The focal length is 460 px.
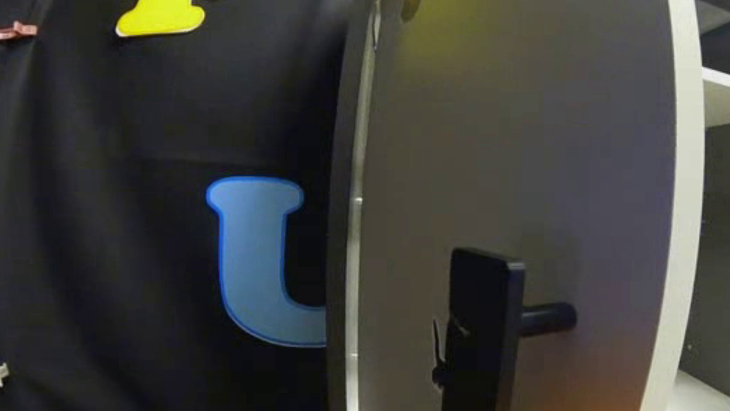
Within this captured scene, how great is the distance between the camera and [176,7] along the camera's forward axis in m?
0.46

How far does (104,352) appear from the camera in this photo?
464 mm

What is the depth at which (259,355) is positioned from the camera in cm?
46.6

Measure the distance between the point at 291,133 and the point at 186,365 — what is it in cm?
32.0

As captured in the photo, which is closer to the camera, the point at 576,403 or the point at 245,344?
the point at 576,403

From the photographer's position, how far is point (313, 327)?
46.9 centimetres

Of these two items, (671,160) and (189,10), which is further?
(189,10)

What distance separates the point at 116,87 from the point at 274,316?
356 millimetres

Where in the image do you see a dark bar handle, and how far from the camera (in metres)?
[477,378], 0.102 metres

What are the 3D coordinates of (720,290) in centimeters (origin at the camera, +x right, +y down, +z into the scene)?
(30.9, 8.2, 29.5)

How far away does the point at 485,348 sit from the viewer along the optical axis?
0.10 m

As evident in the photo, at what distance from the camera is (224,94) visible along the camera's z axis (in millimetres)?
463

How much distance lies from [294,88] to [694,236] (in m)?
0.44

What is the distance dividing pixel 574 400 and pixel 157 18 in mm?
570

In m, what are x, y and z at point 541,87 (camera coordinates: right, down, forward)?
(0.053, -0.042, 0.125)

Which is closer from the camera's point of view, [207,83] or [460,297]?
[460,297]

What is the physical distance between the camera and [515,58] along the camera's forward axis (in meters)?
0.14

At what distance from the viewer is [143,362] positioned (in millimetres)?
463
